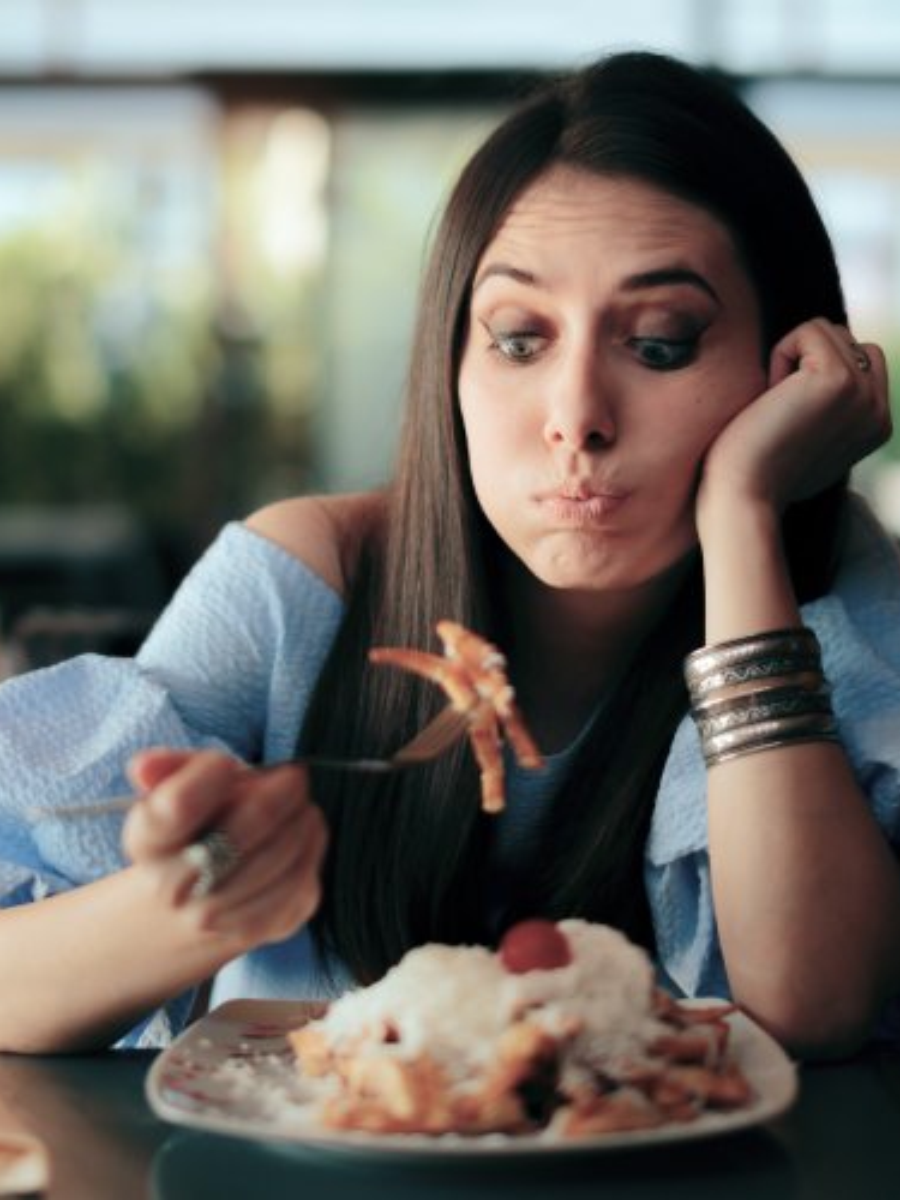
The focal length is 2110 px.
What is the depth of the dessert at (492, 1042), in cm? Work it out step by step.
Edge pixels: (290, 1045), (726, 1021)
Actual span ≈ 19.3 cm
Span in the image = √((726 − 290)² + (1045 − 1021)²) = 437 px
Depth = focal length × actual span / span in the image = 2110 × 19.3 / 437 = 93.2 cm
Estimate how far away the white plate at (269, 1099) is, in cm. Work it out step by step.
Edge pixels: (145, 1079), (800, 1079)
Actual span ≈ 29.3 cm
Span in the image = 800 − 145 = 655 px
Depth = focal length × actual span / span in the image = 2110 × 29.3 / 655 = 94.4 cm
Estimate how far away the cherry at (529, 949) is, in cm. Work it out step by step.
Edge pixels: (497, 949), (570, 949)
Actual span ≈ 3.4 cm
Span in the image = 570 − 497 = 73 px
Depth = focal length × actual span / span in the image = 2110 × 3.4 / 73 = 98.3 cm
